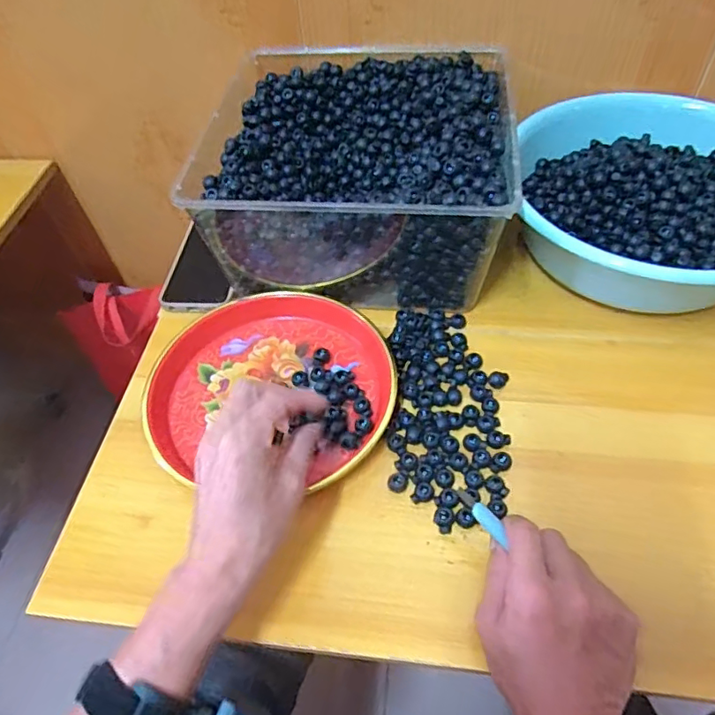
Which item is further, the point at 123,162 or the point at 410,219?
the point at 123,162

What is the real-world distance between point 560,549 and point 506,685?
0.292 ft

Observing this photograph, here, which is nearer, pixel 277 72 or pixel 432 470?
pixel 432 470

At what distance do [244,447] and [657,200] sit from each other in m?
0.439

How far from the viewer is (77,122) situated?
0.759m

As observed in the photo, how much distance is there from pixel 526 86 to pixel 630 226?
20.3cm

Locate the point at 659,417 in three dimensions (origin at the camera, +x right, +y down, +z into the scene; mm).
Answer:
(256, 50, 465)

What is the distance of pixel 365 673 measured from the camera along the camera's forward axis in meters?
0.781

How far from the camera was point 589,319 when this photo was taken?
0.541m

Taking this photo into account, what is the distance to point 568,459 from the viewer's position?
451 mm

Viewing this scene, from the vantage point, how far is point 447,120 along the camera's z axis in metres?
0.525

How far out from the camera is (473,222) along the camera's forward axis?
0.450 m

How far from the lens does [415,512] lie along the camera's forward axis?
0.435 meters

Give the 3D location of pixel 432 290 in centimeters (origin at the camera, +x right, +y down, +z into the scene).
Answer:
(7.3, -6.5, 53.2)

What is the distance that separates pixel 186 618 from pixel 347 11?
1.871 feet

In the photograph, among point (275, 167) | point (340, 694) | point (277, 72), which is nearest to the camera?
point (275, 167)

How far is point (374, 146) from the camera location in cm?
57.1

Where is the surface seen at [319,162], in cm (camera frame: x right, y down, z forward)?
(-4.0, -20.5, 57.8)

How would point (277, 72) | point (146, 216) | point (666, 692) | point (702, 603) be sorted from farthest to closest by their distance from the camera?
1. point (146, 216)
2. point (277, 72)
3. point (702, 603)
4. point (666, 692)

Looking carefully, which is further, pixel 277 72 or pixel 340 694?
pixel 340 694

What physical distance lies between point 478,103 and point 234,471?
42.1cm

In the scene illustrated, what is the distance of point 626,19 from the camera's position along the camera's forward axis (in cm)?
53.9
